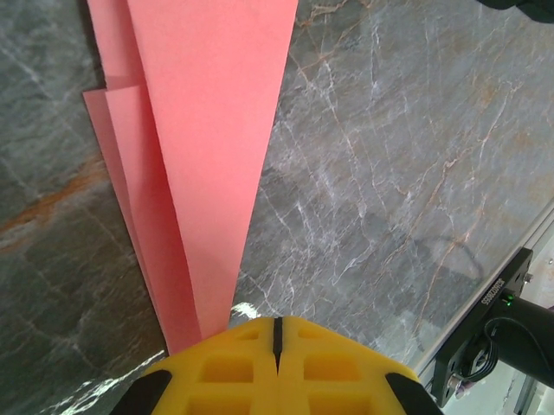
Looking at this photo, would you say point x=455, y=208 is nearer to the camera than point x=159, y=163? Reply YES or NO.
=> NO.
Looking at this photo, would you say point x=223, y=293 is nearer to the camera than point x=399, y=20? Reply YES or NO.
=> YES.
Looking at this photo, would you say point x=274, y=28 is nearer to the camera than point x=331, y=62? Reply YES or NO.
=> YES.
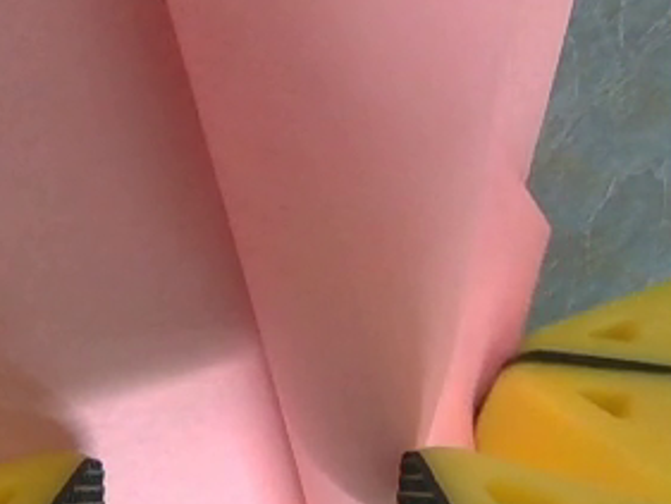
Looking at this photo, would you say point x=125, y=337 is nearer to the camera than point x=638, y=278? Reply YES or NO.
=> YES.
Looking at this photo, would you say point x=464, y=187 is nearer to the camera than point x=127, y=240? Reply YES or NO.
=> NO.
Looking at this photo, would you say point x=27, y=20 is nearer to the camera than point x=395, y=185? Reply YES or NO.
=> YES.
